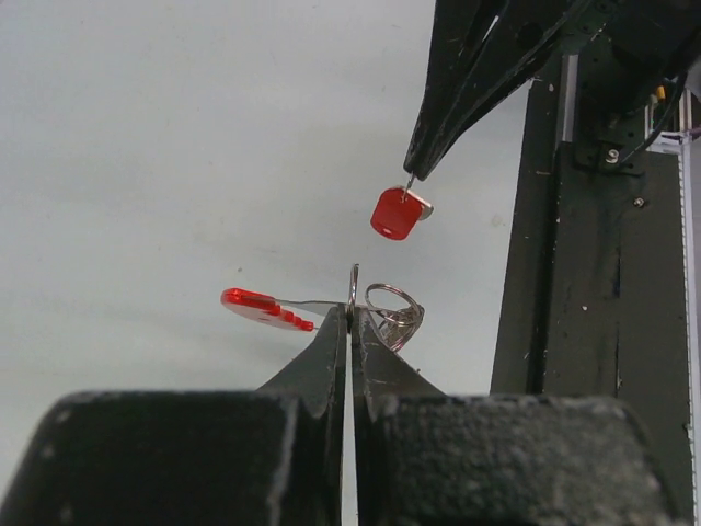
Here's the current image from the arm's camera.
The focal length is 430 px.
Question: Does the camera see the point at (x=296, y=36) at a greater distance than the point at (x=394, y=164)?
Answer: Yes

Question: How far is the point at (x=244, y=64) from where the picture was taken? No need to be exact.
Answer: Depth: 20 inches.

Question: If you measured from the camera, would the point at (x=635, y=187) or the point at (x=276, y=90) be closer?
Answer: The closer one is the point at (x=635, y=187).

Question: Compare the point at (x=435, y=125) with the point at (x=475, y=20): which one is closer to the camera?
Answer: The point at (x=475, y=20) is closest.

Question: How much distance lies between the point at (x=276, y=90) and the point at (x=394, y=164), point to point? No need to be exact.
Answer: About 7 inches apart.

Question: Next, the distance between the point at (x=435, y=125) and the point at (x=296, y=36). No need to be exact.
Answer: It's about 17 inches.

